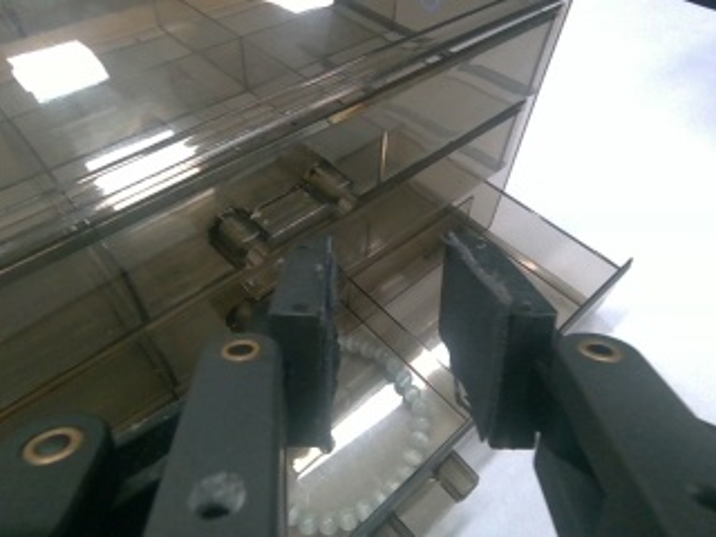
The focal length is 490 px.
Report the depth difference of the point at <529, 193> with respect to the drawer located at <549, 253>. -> approximately 48 mm
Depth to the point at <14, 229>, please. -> approximately 78 mm
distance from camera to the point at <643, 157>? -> approximately 274 mm
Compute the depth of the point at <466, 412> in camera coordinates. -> approximately 169 mm
